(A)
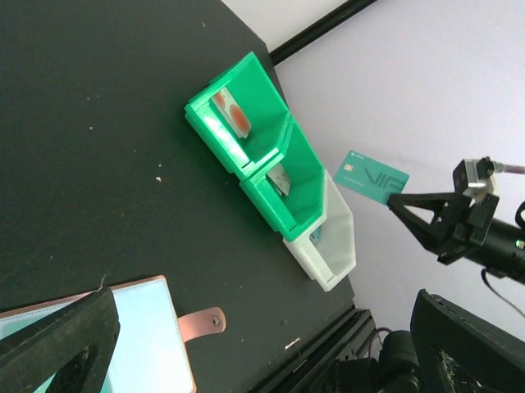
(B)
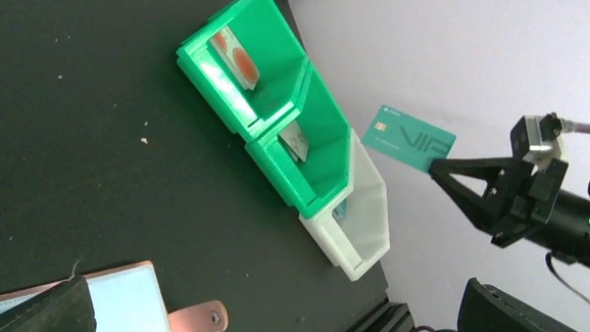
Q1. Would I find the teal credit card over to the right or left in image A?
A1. Right.

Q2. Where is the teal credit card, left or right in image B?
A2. Right.

